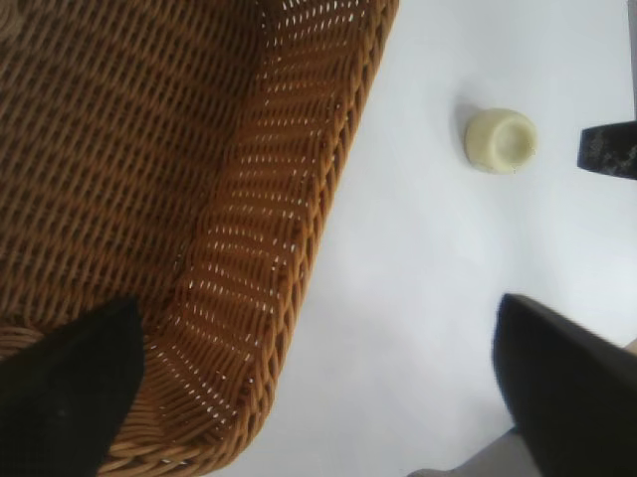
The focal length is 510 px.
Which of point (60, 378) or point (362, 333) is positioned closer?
point (60, 378)

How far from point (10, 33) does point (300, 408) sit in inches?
11.20

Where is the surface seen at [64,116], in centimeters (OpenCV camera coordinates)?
(-12.9, -5.4, 25.6)

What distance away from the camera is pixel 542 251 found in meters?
0.537

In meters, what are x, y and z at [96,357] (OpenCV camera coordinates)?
(-0.044, 0.026, 0.100)

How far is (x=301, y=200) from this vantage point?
0.256 meters

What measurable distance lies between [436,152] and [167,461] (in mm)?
321

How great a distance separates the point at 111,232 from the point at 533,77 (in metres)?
0.421

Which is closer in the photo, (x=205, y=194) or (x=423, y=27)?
(x=205, y=194)

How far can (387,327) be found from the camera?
415 mm

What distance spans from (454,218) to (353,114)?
8.78 inches

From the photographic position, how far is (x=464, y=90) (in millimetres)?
452

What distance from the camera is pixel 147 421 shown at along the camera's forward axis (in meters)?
0.220

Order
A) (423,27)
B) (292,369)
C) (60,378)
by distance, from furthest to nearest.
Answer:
(423,27) > (292,369) > (60,378)

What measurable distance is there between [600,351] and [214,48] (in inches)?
10.48

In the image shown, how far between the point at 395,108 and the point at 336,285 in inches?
5.81

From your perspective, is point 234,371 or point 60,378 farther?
point 234,371

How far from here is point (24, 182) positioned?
0.808ft

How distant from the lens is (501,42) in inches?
18.62

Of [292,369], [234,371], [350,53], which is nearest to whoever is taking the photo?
[234,371]

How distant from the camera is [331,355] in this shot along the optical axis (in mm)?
382

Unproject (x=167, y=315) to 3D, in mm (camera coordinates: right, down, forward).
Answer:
(-88, 51, 288)

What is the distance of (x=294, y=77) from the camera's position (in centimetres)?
30.1
